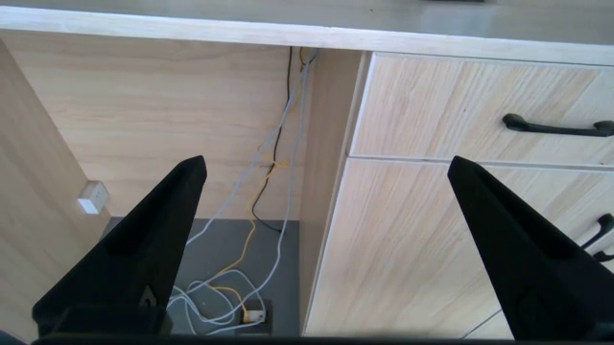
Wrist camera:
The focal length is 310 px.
What's the camera depth reading for the spot at (27, 185)? About 33.6 inches
Can you tell if the spot at (288, 264) is more than 20 inches away from the camera? Write 1 for yes and 0 for no. 1
From this vantage point, how far off is the spot at (224, 323)? About 40.6 inches
Determine whether the spot at (247, 167) is positioned farther from the camera than the spot at (582, 183). Write 1 for yes and 0 for no. 1
Say how far the spot at (582, 183) is from the spot at (224, 323). About 38.7 inches
